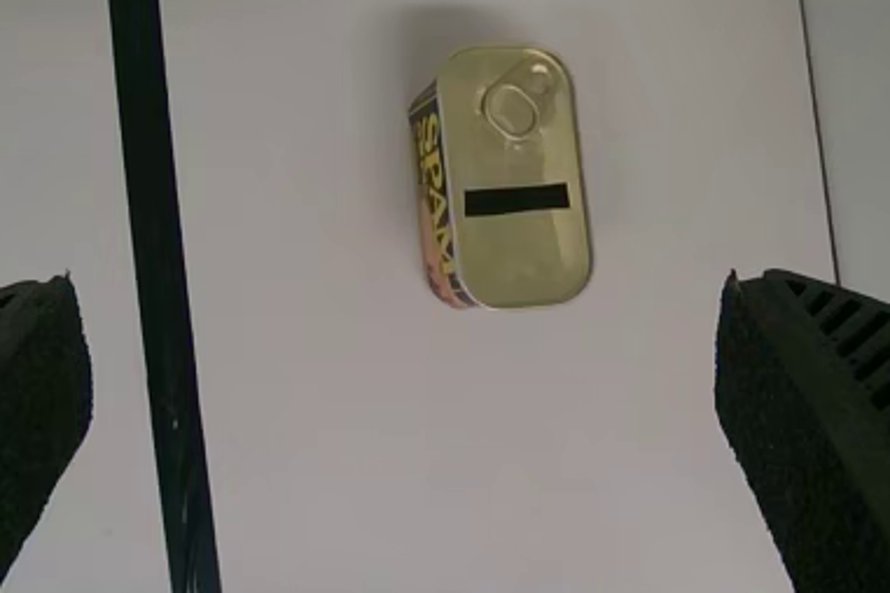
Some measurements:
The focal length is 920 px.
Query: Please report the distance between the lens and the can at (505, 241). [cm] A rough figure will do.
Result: Looks like 34 centimeters.
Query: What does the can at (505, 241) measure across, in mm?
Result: It measures about 65 millimeters.
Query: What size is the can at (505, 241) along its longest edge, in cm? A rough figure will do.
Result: It's about 10 centimeters long.
